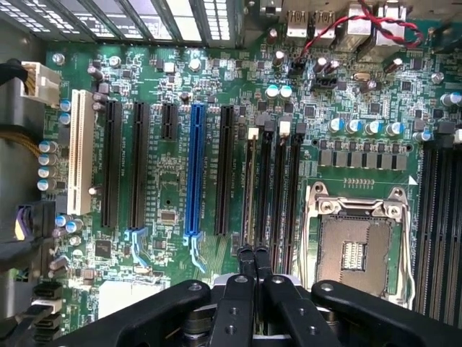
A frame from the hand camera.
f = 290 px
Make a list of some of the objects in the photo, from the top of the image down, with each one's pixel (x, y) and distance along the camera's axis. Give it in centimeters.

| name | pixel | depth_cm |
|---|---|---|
| white power connector | [45, 82] | 18.6 |
| green computer motherboard | [354, 124] | 19.1 |

